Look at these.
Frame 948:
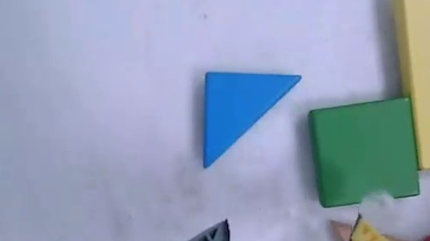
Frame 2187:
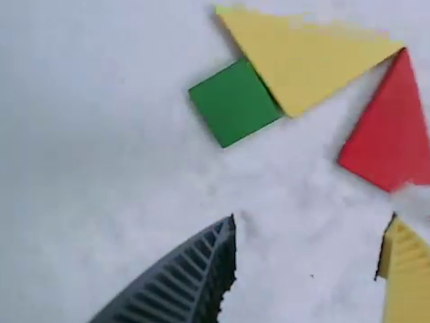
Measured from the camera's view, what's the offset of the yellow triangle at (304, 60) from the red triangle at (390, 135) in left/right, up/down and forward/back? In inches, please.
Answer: Left: 1.7 inches, then up: 1.5 inches, then back: 0.2 inches.
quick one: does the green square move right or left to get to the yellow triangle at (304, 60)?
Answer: Right.
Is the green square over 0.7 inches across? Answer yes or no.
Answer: Yes.
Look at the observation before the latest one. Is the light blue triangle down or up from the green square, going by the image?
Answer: Up.
